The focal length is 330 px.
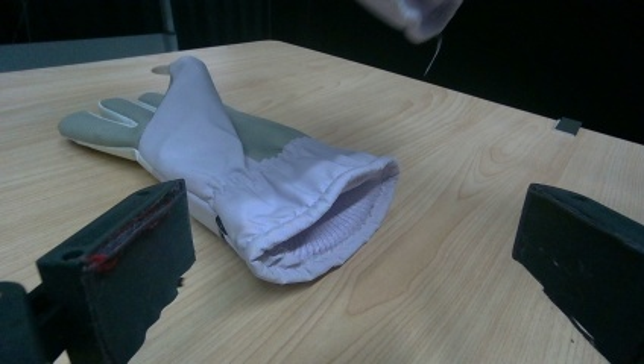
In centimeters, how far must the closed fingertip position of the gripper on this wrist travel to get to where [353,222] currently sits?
7.3

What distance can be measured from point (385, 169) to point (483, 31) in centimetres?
36.7

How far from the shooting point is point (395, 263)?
177mm

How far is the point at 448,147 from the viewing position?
0.30m

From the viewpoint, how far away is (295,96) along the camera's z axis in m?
0.38

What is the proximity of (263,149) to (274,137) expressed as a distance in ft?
0.06

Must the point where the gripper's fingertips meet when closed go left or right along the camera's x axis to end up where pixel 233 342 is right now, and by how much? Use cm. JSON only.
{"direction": "left", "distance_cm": 4.6}

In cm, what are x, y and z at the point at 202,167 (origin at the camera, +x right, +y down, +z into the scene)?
(-6.5, -0.8, 17.9)

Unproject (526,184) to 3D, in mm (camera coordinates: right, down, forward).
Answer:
(160, 2, 258)

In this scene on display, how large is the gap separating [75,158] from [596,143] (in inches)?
18.49

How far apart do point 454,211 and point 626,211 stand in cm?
13.0

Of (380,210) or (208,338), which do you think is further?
(380,210)

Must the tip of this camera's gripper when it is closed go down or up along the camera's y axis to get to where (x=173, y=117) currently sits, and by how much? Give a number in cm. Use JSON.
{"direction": "up", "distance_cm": 4.8}

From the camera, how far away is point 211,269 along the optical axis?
0.538 ft

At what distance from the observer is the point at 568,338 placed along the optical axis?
14.7cm

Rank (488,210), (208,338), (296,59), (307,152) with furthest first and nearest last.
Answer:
1. (296,59)
2. (488,210)
3. (307,152)
4. (208,338)

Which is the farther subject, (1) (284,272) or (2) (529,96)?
(2) (529,96)

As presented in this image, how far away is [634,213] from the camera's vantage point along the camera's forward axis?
234 millimetres

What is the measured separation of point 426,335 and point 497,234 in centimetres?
9.5

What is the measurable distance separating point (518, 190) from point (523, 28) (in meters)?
0.28

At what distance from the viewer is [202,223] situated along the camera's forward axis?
18.0 cm

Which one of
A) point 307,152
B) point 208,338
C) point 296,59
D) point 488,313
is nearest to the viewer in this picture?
point 208,338

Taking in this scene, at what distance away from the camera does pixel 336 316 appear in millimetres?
147

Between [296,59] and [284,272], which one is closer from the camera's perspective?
[284,272]

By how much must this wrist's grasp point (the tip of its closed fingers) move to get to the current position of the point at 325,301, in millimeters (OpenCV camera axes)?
(-8, 48, 40)

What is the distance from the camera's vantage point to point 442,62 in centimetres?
49.6

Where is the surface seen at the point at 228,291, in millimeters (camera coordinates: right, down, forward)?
(-44, 51, 153)
